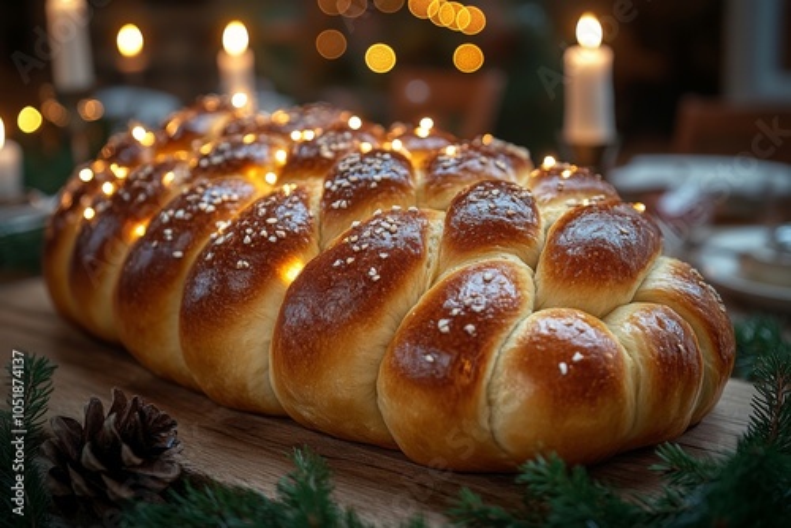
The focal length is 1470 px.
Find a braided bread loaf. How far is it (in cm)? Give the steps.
Pixel: (386, 288)
Opposite edges: (54, 212), (733, 359)
Apparent size = √((733 − 54)² + (359 − 212)²) = 695 px
Real size ≈ 33.4 cm
Depth = focal length × real size ÷ apparent size = 1470 × 33.4 ÷ 695 = 70.6 cm
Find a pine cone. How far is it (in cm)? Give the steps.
Pixel: (111, 457)
Opposite edges: (48, 486), (174, 429)
Apparent size = √((174 − 48)² + (486 − 429)²) = 138 px
Real size ≈ 6.4 cm
Depth = focal length × real size ÷ apparent size = 1470 × 6.4 ÷ 138 = 68.2 cm
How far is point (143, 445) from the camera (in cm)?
68.4
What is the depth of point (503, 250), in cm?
69.7
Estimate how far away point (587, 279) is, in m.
0.680
